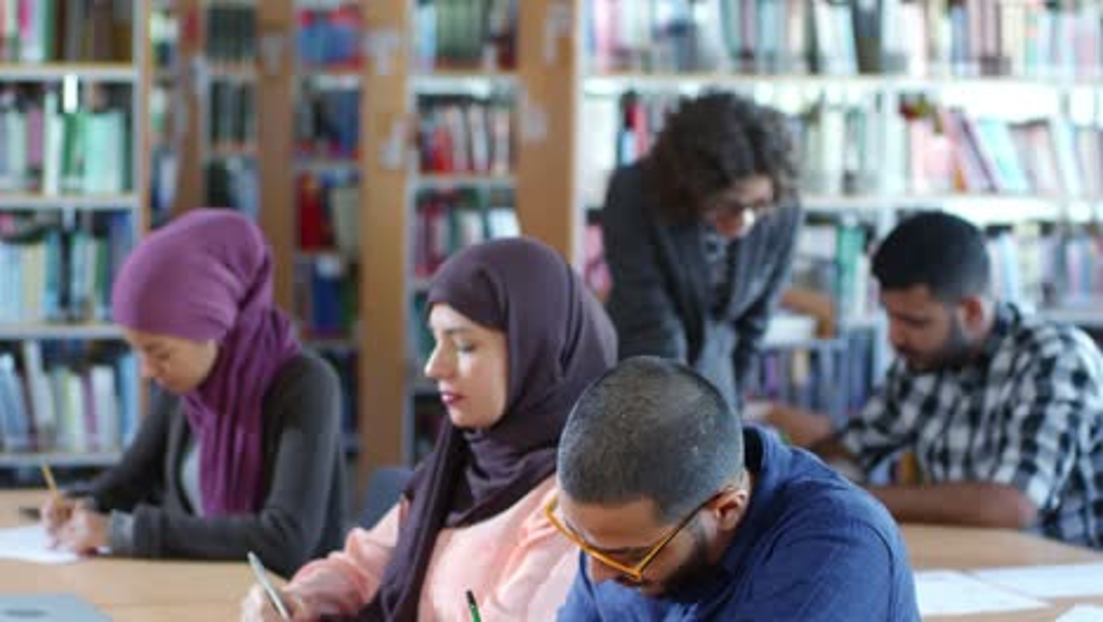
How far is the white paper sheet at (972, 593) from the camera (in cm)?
335.5
